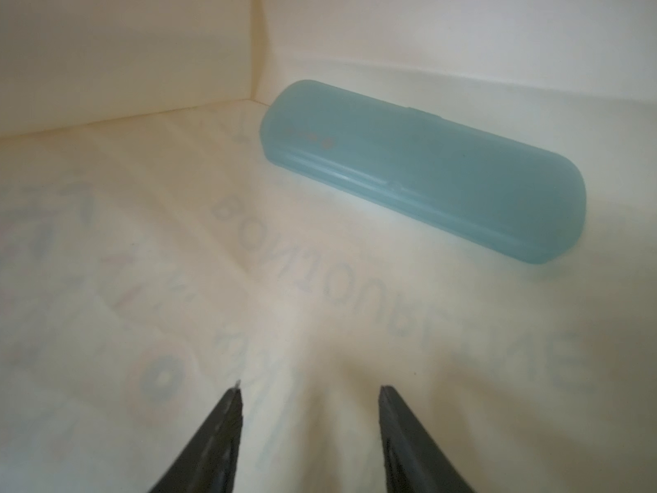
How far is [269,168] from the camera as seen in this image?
18.8cm

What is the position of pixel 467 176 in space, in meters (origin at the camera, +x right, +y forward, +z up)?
(0.081, 0.169, 0.039)

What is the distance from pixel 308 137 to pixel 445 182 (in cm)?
8.8

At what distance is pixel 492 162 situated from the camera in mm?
173

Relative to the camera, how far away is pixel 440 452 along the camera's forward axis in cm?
6.8

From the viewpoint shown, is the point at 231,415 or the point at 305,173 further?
the point at 305,173

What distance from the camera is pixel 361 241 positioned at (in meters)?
0.167

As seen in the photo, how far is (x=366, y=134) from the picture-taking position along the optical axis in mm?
177

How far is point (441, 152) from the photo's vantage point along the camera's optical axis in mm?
173

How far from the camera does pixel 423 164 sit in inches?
6.70

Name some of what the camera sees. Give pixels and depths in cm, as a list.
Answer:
- teal pencil case (426, 171): 16.9 cm

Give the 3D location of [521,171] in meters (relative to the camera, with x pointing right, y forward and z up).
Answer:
(0.115, 0.173, 0.042)

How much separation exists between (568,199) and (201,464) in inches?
8.43

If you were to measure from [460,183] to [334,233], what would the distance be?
0.079 metres

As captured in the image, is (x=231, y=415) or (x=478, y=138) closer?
(x=231, y=415)

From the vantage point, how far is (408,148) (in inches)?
6.84

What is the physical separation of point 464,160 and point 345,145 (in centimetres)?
7.2
